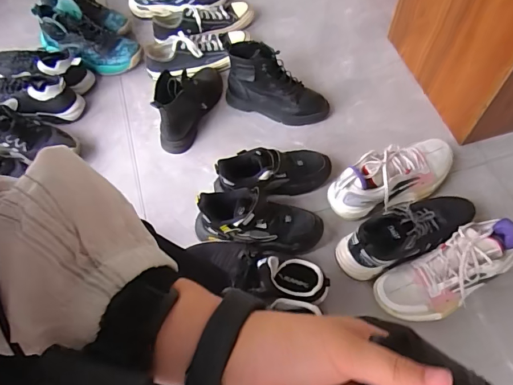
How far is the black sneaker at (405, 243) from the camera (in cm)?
81.1
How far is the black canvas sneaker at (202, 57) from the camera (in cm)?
111.3
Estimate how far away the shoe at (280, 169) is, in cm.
89.8
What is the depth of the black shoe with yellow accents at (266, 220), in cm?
84.5
